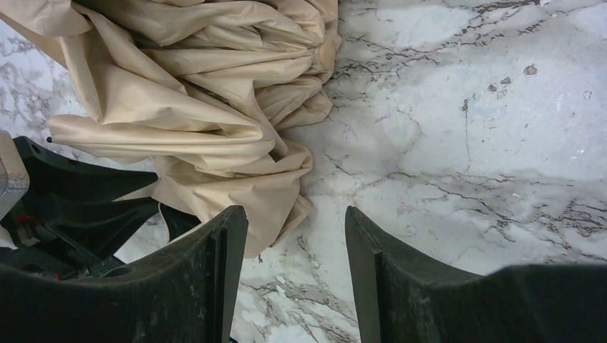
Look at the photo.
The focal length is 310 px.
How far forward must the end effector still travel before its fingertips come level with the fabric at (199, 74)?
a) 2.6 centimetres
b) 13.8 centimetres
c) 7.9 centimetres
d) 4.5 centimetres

c

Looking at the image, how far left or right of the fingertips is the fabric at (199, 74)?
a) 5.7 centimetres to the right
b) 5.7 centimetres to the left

b

